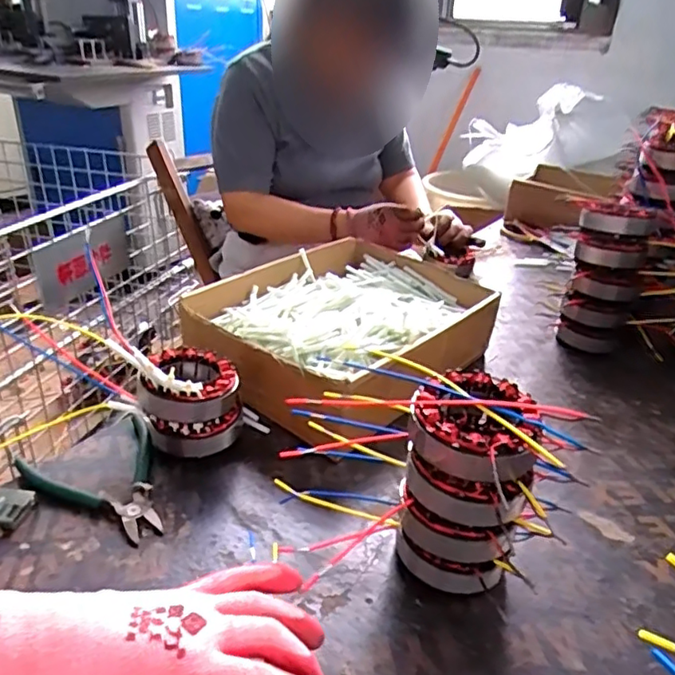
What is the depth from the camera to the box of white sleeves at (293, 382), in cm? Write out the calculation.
Opposite edges: (238, 372), (498, 293)
Physical size parallel to the image plane ≈ 33.1 cm
Size in the image = √((498 - 238)² + (372 - 293)²) = 272 px
Focal length ≈ 580 px
Distance = focal length · physical size / size in the image = 580 · 33.1 / 272 = 70.6 cm
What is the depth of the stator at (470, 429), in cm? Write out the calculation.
Opposite edges: (412, 399), (532, 399)
Physical size parallel to the image plane ≈ 8.1 cm
Size in the image = 532 - 412 = 120 px
Distance = focal length · physical size / size in the image = 580 · 8.1 / 120 = 39.1 cm
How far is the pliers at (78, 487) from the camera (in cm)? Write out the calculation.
Opposite edges: (24, 481), (147, 423)
Physical size parallel to the image plane ≈ 11.9 cm
Size in the image = √((147 - 24)² + (481 - 423)²) = 136 px
Distance = focal length · physical size / size in the image = 580 · 11.9 / 136 = 50.8 cm
